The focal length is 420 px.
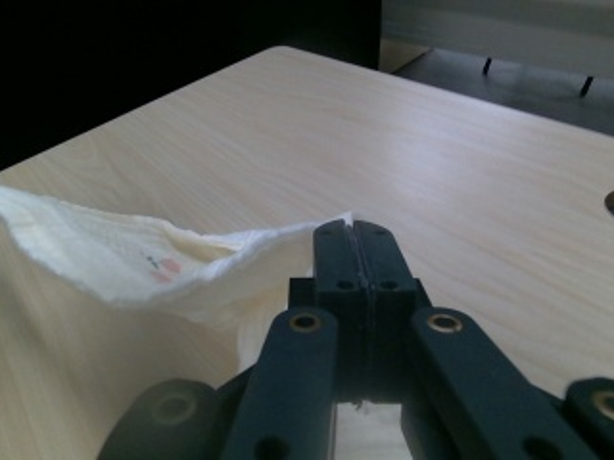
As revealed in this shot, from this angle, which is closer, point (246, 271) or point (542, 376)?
point (246, 271)

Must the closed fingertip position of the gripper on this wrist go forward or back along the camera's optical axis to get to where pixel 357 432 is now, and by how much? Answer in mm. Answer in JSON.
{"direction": "forward", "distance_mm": 109}

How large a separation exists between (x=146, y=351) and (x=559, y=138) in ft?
1.29

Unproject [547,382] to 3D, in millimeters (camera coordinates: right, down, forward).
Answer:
(132, 83, 225)

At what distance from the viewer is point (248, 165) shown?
1.405 ft

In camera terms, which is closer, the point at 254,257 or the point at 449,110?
the point at 254,257

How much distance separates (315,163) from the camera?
16.18 inches

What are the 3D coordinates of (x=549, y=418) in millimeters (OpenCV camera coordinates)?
(29, 22, 48)

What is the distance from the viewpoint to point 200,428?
51 mm

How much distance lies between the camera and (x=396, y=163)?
0.39 meters

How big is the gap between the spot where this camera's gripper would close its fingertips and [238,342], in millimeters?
175

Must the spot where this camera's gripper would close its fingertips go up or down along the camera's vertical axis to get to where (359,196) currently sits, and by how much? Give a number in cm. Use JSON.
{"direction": "up", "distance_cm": 3.8}

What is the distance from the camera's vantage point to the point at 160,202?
405 millimetres

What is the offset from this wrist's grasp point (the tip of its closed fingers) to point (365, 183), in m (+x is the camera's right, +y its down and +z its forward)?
(0.043, -0.051, 0.265)

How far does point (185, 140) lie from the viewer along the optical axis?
488 millimetres

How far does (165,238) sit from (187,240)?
1.5cm

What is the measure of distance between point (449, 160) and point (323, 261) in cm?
32.5

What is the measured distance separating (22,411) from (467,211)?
340 mm

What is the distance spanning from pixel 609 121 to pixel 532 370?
5.497 feet

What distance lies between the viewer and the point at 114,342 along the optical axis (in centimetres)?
28.9

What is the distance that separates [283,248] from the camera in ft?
0.57

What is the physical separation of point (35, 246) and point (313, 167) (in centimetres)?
25.3

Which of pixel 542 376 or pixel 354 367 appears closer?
pixel 354 367

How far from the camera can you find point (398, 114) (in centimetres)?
45.8

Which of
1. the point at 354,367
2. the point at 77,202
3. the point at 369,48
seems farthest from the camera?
the point at 369,48

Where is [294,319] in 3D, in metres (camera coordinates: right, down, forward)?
(-0.002, 0.015, 0.071)

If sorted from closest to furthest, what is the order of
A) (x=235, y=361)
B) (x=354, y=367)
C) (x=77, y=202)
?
(x=354, y=367) < (x=235, y=361) < (x=77, y=202)
